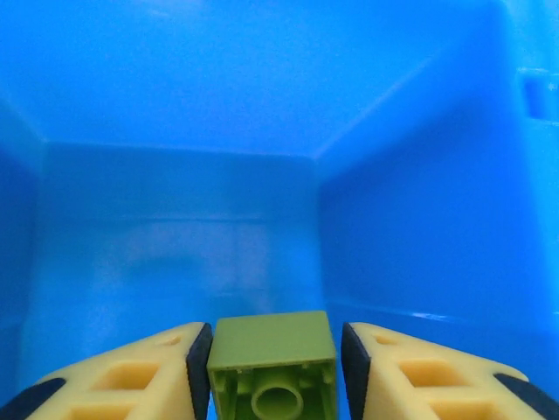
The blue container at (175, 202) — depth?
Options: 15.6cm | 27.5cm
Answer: 15.6cm
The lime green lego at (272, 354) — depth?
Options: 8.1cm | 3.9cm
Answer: 8.1cm
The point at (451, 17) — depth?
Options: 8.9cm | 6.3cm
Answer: 8.9cm
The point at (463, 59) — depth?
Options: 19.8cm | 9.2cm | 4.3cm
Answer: 9.2cm
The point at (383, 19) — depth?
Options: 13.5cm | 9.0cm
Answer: 9.0cm
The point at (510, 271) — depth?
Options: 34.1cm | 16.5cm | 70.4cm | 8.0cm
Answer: 8.0cm
